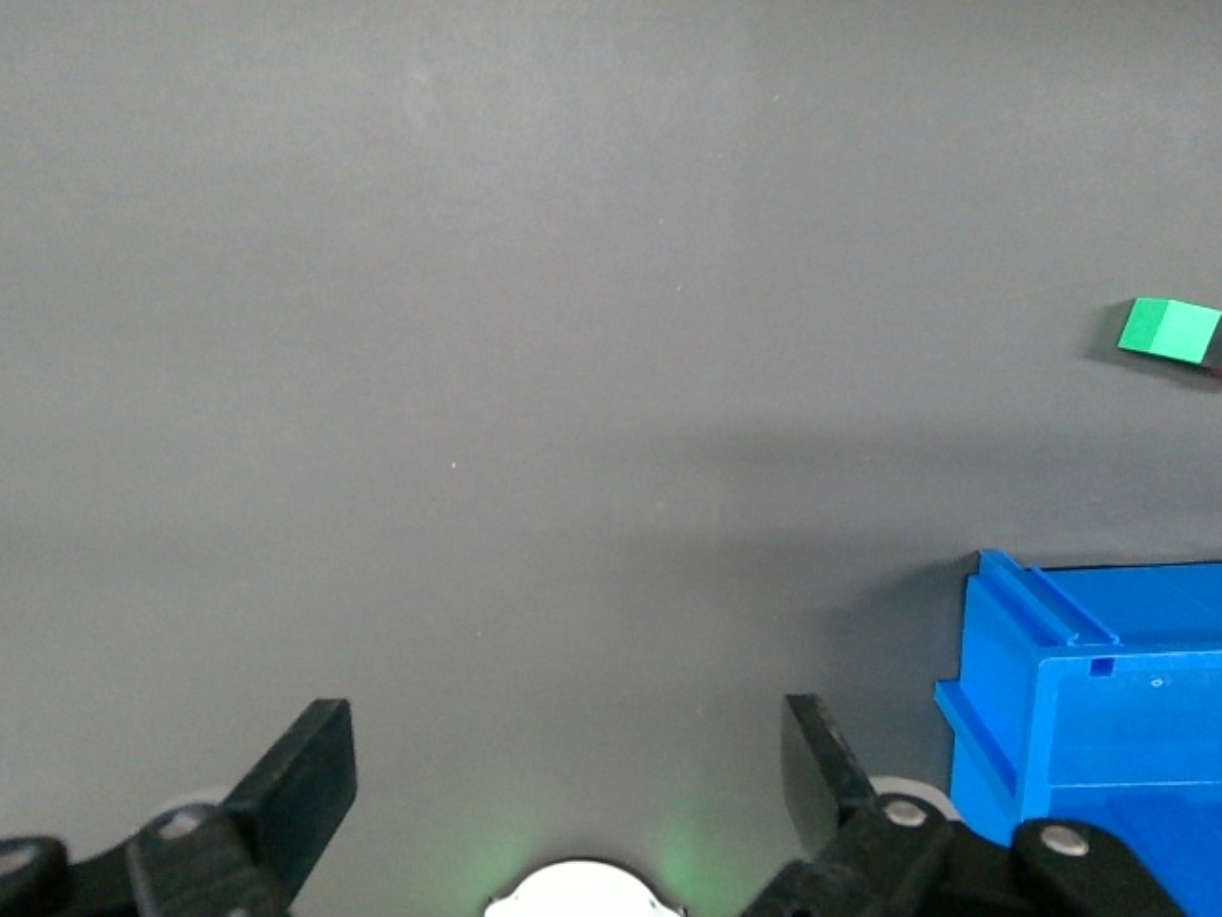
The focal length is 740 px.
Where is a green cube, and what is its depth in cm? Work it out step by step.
Pixel: (1173, 329)
Edges: (1164, 355), (1176, 301)
Apparent size = √((1176 − 1164)² + (355 − 301)²) = 55 px
Real size ≈ 3.5 cm
Depth = focal length × real size ÷ apparent size = 740 × 3.5 ÷ 55 = 47.1 cm
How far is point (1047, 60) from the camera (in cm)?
46.5
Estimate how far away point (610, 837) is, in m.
0.67
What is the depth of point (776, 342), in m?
0.53
